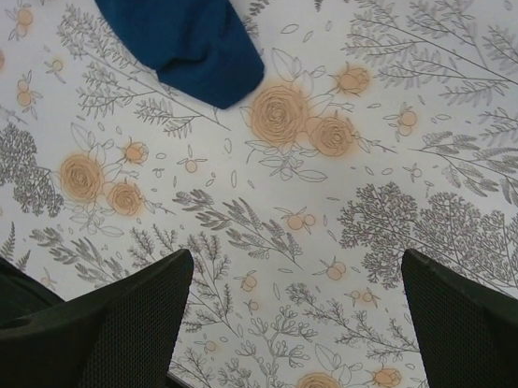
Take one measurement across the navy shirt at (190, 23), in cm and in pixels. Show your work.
Actual size: about 7.1 cm
Edges: (137, 58), (227, 0)
Size in pixels = sqrt((227 - 137)^2 + (58 - 0)^2) = 107 px
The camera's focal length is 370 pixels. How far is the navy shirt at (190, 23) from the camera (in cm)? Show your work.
Depth = focal length * actual size / size in pixels = 370 * 7.1 / 107 = 24.6 cm
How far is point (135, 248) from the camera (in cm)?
29.9
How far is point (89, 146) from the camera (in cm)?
29.0
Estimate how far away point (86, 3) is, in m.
0.268
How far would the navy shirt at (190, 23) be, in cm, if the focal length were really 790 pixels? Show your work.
Depth = focal length * actual size / size in pixels = 790 * 7.1 / 107 = 52.4 cm
